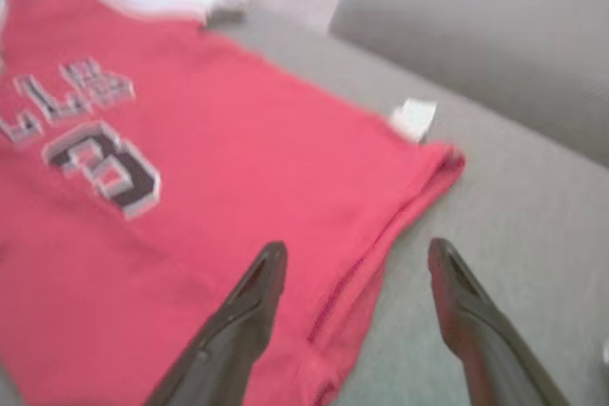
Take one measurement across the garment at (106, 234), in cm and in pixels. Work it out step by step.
Real size ≈ 24.7 cm
Edges: (11, 375), (236, 44)
Apparent size = sqrt((236 - 11)^2 + (375 - 44)^2) = 400 px
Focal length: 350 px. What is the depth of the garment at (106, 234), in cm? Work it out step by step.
Distance from the camera = focal length * real size / apparent size = 350 * 24.7 / 400 = 21.6 cm
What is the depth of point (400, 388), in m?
0.16
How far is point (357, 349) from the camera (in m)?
0.16
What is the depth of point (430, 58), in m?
0.45
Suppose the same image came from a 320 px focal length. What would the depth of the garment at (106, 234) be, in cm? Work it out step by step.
Distance from the camera = focal length * real size / apparent size = 320 * 24.7 / 400 = 19.8 cm
